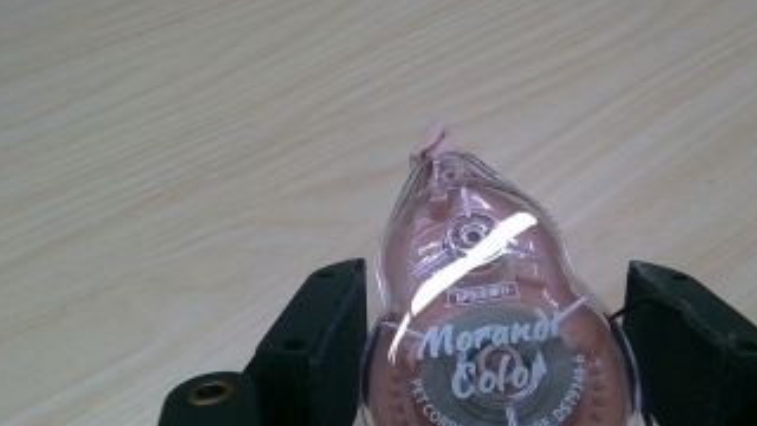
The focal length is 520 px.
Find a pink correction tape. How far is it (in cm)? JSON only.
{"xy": [500, 398], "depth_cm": 7.6}
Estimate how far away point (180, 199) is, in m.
0.184
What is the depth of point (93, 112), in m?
0.215
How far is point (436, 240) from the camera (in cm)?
9.6
